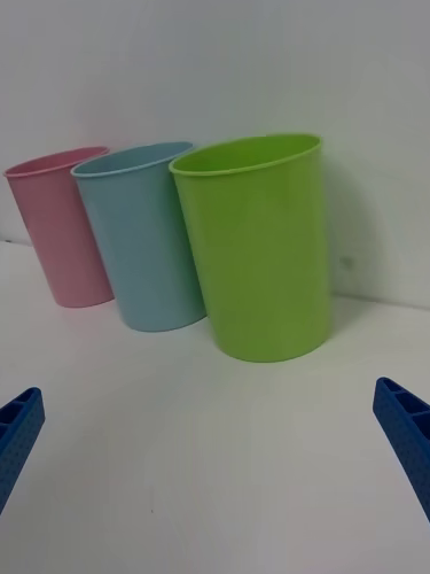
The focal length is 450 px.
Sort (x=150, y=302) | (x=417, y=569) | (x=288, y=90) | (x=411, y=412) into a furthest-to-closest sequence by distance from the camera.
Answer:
(x=150, y=302)
(x=288, y=90)
(x=417, y=569)
(x=411, y=412)

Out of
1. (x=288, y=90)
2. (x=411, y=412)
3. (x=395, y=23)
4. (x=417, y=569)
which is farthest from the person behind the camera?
(x=288, y=90)

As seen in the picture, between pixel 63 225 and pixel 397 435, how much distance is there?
23.39 inches

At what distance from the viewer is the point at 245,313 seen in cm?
49.2

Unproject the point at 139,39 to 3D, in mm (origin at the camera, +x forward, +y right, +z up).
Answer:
(603, -104, 341)

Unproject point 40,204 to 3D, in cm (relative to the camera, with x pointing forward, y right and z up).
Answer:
(63.4, -24.9, 11.7)

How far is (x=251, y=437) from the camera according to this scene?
1.379 feet

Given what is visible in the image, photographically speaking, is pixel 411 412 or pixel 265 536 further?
pixel 265 536

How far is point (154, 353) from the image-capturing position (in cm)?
57.5

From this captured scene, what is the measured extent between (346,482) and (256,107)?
1.392 ft

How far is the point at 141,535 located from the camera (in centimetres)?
35.3

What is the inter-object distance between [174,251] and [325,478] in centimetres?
31.1

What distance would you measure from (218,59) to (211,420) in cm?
42.6

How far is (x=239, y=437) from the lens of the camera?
423 mm

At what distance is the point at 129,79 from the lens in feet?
2.11

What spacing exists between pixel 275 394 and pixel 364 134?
0.30m

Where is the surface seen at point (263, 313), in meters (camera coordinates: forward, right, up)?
(0.487, 0.051, -0.029)

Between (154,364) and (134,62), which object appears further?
(134,62)

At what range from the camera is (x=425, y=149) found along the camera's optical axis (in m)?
0.47

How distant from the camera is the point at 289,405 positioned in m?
0.45

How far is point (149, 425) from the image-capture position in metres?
0.46

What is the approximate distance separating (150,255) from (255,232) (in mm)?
168

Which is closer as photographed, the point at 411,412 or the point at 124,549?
the point at 411,412
